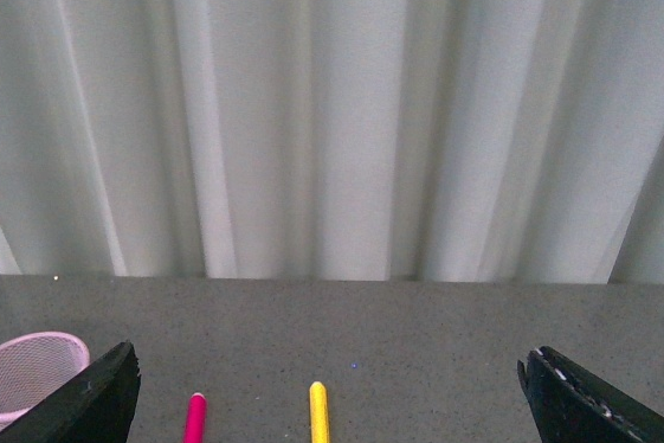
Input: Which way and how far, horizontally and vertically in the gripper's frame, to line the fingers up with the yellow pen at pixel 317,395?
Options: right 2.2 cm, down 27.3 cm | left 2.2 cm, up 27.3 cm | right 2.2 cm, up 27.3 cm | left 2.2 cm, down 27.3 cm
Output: right 2.2 cm, down 27.3 cm
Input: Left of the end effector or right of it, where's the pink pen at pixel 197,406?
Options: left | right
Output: left
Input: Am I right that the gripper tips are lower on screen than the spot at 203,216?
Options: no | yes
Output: yes
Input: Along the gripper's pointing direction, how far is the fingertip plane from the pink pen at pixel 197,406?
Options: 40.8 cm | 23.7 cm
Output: 23.7 cm
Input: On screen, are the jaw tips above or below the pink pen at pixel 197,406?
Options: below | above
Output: above
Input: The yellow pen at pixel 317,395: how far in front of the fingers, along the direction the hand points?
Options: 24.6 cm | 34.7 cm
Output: 24.6 cm
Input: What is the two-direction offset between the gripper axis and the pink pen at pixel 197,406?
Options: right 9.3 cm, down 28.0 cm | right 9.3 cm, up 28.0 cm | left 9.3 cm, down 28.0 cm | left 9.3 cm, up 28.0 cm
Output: left 9.3 cm, down 28.0 cm
